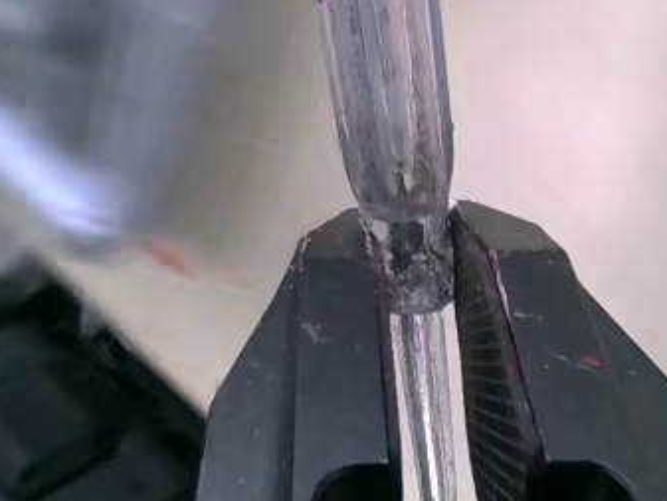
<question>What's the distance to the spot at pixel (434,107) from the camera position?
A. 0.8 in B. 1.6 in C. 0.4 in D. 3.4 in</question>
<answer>D. 3.4 in</answer>
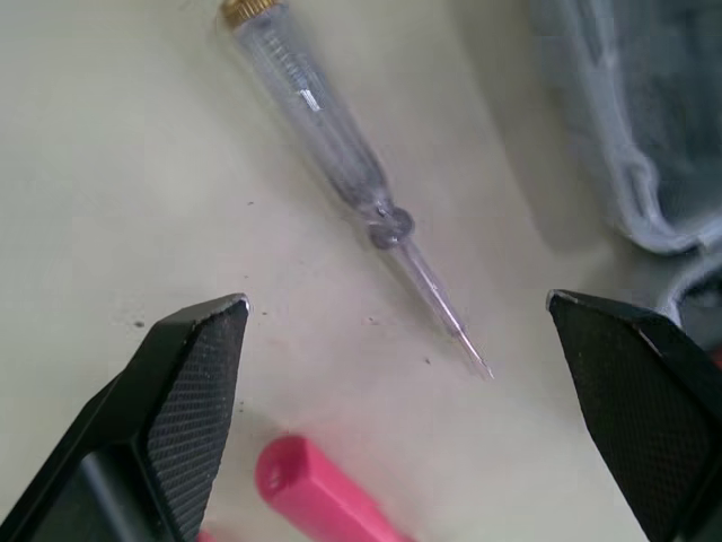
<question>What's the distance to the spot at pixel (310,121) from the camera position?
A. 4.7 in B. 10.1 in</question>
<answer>A. 4.7 in</answer>
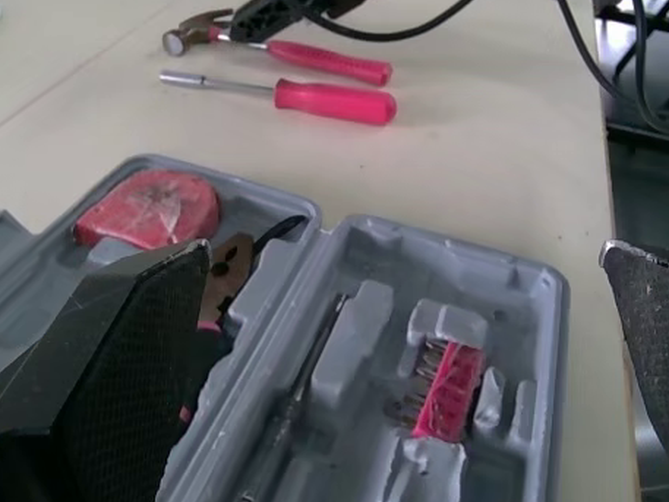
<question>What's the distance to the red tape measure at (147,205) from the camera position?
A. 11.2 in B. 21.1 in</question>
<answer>A. 11.2 in</answer>
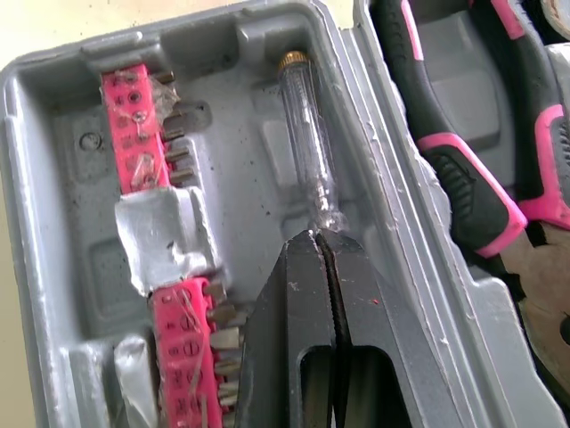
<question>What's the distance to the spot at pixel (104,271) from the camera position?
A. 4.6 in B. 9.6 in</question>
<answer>A. 4.6 in</answer>
